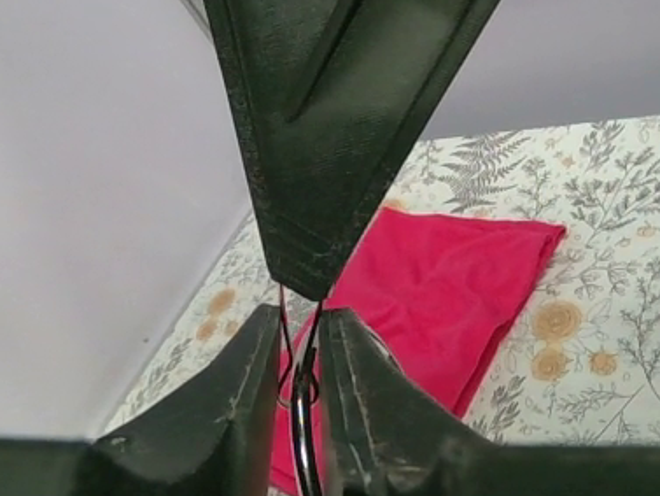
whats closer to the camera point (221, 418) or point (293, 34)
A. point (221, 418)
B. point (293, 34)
A

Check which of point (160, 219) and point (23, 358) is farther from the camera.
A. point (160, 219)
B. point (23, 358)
A

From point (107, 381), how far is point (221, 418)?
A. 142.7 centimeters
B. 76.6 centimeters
B

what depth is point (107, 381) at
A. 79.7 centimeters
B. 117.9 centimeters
A

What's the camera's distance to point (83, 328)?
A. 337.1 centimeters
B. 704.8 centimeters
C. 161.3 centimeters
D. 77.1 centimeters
D

